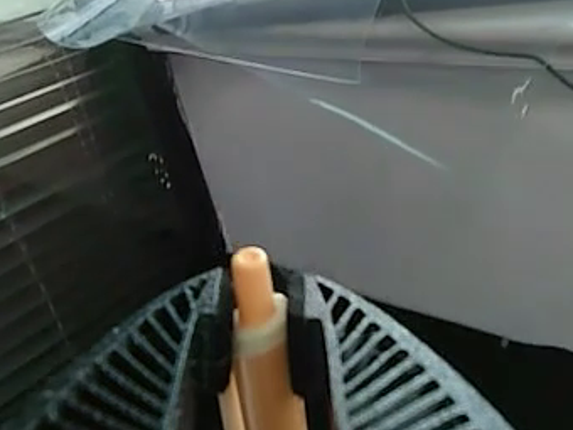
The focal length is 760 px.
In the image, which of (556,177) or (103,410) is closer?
(103,410)

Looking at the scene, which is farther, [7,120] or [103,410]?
[7,120]

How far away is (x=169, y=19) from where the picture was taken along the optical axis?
0.557m

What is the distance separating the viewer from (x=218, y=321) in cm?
12.7

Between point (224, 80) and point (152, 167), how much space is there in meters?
0.152

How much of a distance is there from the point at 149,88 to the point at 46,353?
0.267 meters

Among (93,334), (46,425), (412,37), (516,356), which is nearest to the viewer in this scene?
(46,425)

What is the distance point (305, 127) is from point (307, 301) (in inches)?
19.71

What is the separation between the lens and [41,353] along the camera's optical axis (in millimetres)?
725

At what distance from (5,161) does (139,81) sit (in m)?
0.144

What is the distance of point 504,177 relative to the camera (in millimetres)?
505

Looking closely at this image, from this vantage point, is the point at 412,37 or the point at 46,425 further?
the point at 412,37

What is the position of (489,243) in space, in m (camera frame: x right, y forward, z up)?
(0.149, 0.554, -0.021)

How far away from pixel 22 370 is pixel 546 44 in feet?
1.786

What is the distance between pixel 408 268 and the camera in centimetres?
64.0

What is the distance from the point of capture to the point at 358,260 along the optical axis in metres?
0.684

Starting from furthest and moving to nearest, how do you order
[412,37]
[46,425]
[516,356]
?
[516,356], [412,37], [46,425]

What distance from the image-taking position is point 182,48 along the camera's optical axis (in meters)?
0.565

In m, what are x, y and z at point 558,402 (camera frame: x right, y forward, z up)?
(0.189, 0.530, -0.129)

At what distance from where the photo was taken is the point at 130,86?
73.8 cm

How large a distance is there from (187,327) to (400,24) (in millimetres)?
376

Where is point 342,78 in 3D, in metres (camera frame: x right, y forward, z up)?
(0.037, 0.488, 0.089)

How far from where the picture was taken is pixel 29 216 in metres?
0.699
